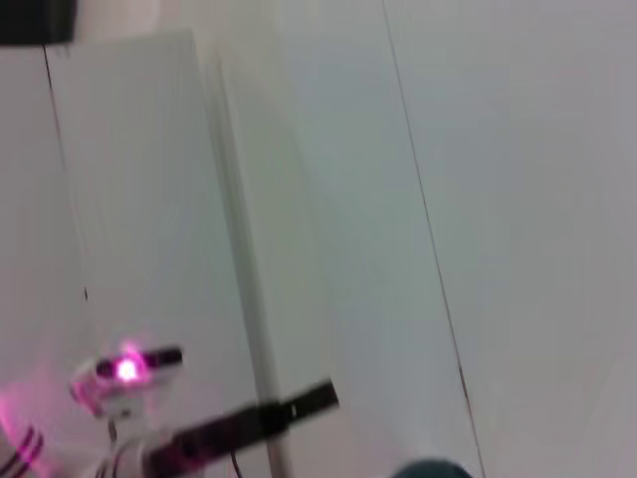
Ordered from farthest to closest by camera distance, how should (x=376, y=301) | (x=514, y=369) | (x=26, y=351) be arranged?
(x=26, y=351) > (x=376, y=301) > (x=514, y=369)

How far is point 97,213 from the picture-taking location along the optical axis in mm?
1412

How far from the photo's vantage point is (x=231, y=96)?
4.635 ft

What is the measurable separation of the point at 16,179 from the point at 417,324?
100.0cm

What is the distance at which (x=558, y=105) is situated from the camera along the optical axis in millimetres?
621

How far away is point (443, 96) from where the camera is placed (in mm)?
771

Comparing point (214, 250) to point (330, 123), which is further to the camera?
point (214, 250)

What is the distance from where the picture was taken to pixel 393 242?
3.016 ft

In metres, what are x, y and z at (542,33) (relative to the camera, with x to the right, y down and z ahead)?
(0.223, -0.214, 0.625)

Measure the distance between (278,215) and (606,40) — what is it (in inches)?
32.21

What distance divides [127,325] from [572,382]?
104.1cm

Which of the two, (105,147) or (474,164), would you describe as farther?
(105,147)

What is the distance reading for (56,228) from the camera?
1389 millimetres

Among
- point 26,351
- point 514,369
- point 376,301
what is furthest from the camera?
point 26,351

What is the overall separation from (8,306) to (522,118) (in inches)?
46.15

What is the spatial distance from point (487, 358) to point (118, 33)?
1.989 meters

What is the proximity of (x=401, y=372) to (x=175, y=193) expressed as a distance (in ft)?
2.507

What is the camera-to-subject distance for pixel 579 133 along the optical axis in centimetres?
60.5

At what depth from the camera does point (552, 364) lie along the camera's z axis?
0.680m

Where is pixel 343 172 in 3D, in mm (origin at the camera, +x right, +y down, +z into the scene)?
(31, -116, 1016)

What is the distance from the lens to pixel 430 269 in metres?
0.849

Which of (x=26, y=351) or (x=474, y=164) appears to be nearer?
(x=474, y=164)

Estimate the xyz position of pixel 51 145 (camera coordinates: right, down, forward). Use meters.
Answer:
(-0.633, -0.220, 1.405)
